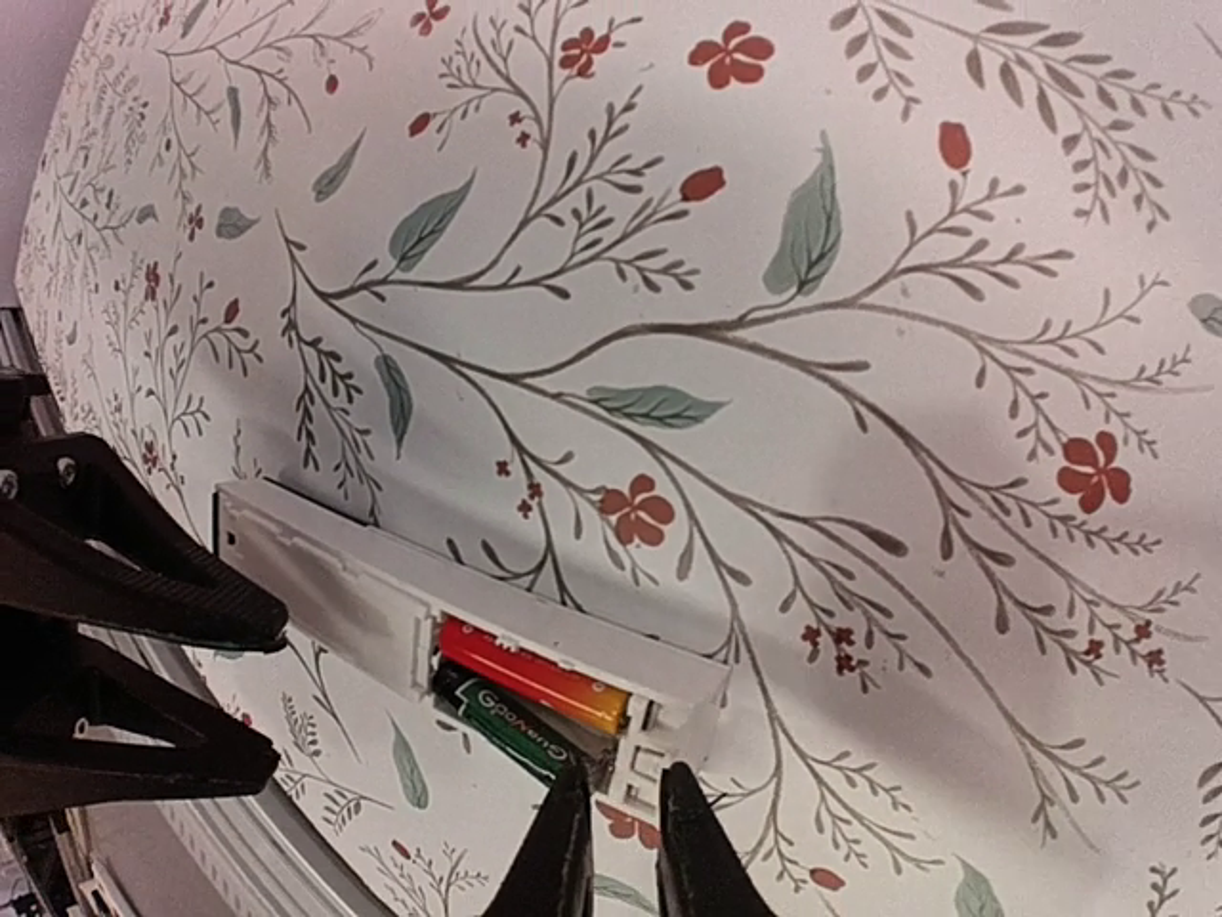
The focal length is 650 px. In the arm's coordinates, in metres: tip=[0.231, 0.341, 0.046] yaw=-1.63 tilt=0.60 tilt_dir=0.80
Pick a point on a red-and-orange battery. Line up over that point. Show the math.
Red-and-orange battery: at (537, 679)
Going straight down, the gripper lands at: (669, 738)
Gap right in the image ≈ -0.027 m
Gap up in the image ≈ 0.008 m
Image right, in the arm's axes = (cos(yaw), sin(yaw)) = (cos(-1.63), sin(-1.63)) = (-0.059, -0.998)
Image up, in the arm's axes = (-sin(yaw), cos(yaw)) = (0.998, -0.059)
Move = gap right × image right + gap up × image up = -0.027 × (-0.059, -0.998) + 0.008 × (0.998, -0.059) = (0.010, 0.026) m
Target = tip + move = (0.231, 0.341) + (0.010, 0.026) = (0.241, 0.367) m
Length of the move = √(0.010² + 0.026²) = 0.028 m
Lined up before moving (within 0.02 m)? 0.028 ≥ 0.02, so no
